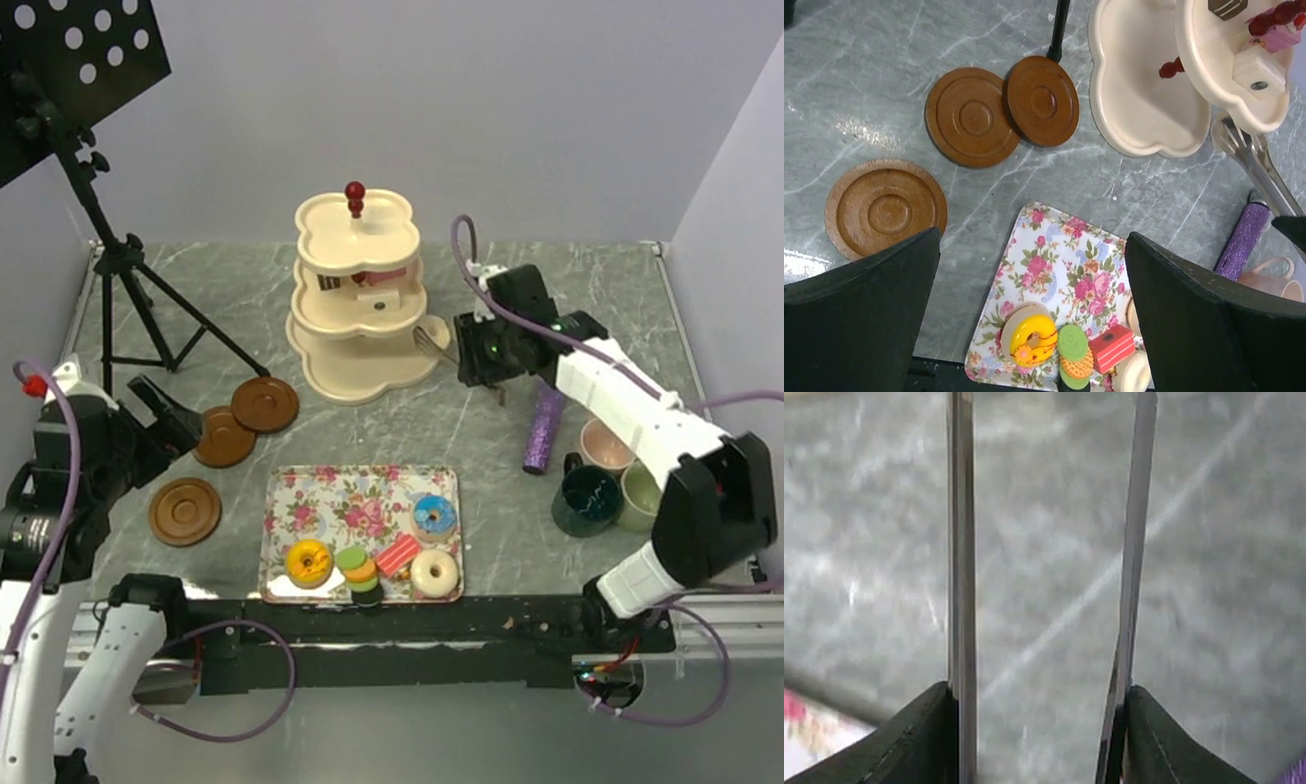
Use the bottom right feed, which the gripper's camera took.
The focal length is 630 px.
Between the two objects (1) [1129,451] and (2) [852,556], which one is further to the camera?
(2) [852,556]

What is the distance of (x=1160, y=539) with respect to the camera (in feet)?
0.895

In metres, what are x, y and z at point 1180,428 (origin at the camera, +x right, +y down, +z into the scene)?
(0.056, -0.066, 0.264)

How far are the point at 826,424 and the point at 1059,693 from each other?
0.160 meters

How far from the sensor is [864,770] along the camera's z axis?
0.093 metres

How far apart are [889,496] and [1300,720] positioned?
21.0cm

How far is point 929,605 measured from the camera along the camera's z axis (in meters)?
0.295

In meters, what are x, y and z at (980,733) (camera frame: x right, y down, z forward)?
(-0.031, 0.070, 0.302)

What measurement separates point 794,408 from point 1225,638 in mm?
217

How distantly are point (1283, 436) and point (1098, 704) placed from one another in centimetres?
14.0

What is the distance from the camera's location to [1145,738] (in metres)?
0.109

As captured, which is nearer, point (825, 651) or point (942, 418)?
point (942, 418)

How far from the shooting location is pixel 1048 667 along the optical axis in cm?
29.0

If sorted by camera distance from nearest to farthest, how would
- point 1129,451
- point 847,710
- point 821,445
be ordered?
point 1129,451 < point 821,445 < point 847,710

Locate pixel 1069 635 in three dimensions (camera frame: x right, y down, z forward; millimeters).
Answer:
(11, 22, 286)

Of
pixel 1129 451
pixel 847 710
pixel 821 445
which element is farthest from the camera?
pixel 847 710

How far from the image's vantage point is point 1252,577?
0.883 ft

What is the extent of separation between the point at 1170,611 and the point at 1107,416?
0.286ft

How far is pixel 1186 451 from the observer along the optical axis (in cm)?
26.5

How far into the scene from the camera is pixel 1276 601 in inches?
10.60

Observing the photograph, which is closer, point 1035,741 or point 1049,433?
point 1049,433

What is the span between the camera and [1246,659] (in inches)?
10.84

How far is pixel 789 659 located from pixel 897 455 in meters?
0.114
